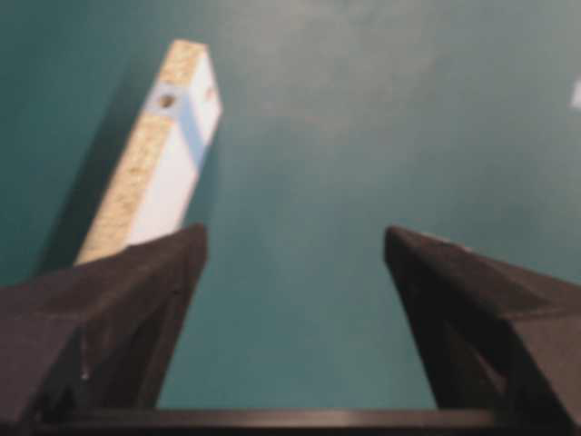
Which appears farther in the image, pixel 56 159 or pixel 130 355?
pixel 56 159

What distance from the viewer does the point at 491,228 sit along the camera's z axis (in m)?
0.305

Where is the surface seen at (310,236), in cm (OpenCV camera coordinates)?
(1.6, 1.2, 30.5)

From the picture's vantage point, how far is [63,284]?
0.097 meters

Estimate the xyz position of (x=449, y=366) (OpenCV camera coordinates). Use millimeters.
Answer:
(37, 33, 127)

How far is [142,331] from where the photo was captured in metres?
0.126

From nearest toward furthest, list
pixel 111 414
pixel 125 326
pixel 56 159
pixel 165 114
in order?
pixel 111 414 < pixel 125 326 < pixel 165 114 < pixel 56 159

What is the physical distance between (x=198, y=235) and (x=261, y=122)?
0.638 ft

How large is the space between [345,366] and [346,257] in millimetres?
56

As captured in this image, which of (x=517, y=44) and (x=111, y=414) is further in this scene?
(x=517, y=44)

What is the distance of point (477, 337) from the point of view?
9.6 centimetres

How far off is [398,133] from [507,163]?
6.3 centimetres

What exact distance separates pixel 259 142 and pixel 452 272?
229 millimetres

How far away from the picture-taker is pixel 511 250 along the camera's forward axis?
11.82 inches

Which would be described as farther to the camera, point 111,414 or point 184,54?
point 184,54

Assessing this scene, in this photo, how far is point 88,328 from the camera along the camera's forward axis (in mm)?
83

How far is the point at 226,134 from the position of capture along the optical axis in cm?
33.1

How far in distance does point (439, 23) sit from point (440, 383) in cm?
28.9

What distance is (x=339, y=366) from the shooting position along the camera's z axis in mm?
277

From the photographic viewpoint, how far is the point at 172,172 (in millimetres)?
280

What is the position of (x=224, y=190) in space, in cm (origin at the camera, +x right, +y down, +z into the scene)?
(-3.0, -1.3, 31.7)

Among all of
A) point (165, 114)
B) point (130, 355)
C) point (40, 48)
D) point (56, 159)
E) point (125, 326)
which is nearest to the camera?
point (125, 326)

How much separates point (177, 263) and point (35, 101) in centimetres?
25.6
